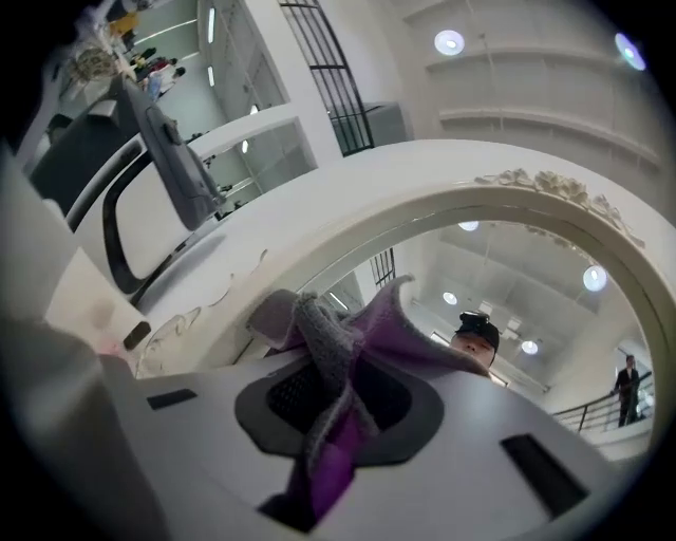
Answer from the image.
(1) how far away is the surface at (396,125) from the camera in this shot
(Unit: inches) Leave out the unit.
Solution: 110.0
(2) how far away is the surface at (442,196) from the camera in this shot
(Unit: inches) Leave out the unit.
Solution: 8.1
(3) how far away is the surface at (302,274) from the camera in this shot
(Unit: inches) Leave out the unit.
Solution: 7.2
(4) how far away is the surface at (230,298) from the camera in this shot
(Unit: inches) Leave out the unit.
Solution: 6.4
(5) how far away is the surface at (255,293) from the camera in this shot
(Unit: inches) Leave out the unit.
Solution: 6.0
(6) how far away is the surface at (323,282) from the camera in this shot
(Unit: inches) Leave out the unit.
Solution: 8.2
